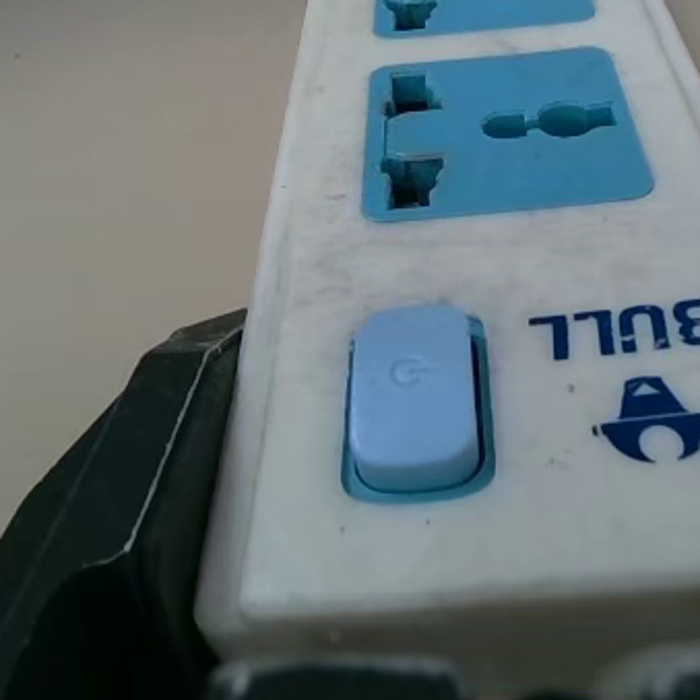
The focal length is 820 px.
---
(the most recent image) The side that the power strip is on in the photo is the right.
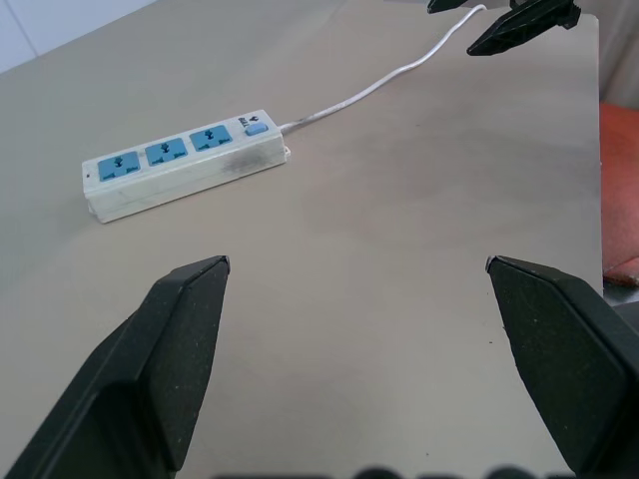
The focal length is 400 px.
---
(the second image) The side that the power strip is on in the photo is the left.
